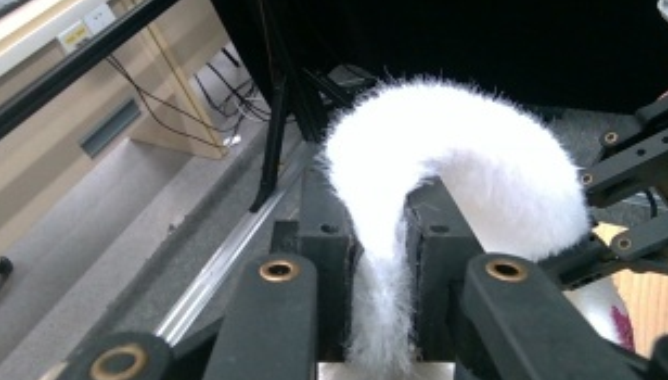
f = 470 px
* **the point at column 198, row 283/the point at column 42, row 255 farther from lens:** point at column 42, row 255
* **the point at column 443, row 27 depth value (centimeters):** 132
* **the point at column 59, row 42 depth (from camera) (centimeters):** 116
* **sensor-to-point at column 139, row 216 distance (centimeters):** 164
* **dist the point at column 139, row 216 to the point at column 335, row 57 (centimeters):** 89
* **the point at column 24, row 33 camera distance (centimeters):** 110
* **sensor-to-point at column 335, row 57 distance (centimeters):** 168
